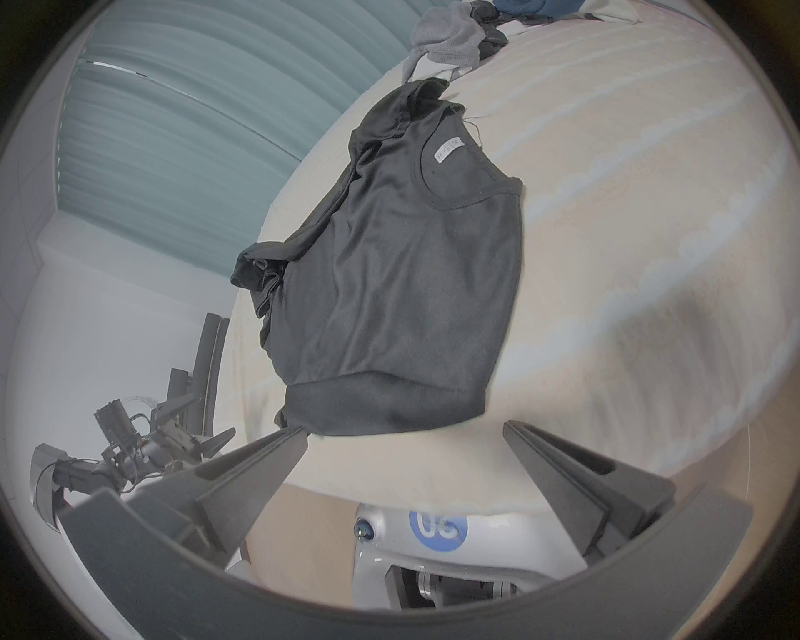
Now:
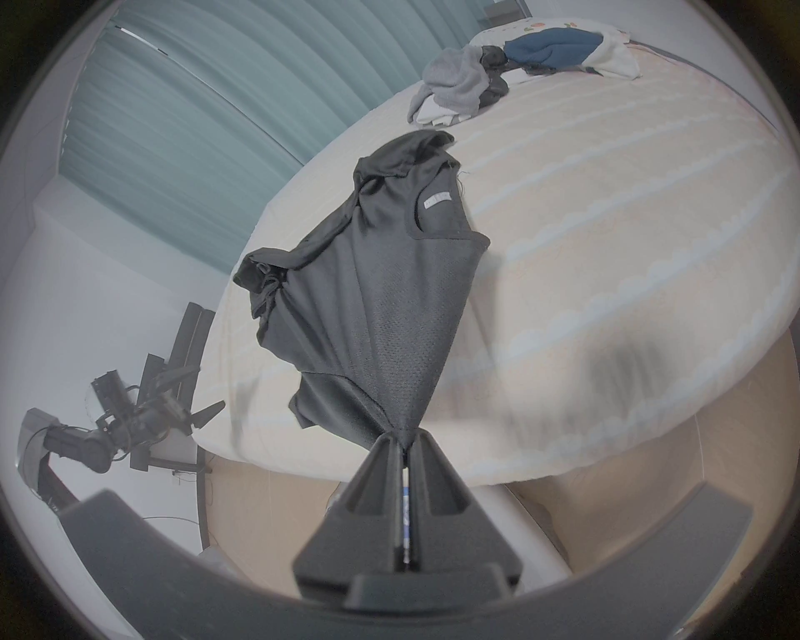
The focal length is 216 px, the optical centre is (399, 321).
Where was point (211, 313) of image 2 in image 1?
[228, 320]
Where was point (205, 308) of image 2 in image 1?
[224, 317]
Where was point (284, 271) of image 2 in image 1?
[283, 264]
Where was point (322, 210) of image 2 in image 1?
[321, 194]
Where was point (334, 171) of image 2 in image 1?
[331, 155]
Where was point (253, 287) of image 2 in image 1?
[254, 286]
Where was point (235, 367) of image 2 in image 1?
[247, 374]
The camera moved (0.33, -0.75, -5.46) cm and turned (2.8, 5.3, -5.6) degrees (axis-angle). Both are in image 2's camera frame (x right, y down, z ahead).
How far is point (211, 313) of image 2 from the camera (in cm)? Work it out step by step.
In image 1: (228, 320)
Lens distortion: too large to triangulate
Estimated depth ≈ 185.5 cm
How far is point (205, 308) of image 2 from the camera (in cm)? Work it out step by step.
In image 1: (224, 317)
Lens distortion: too large to triangulate
Estimated depth ≈ 183.4 cm
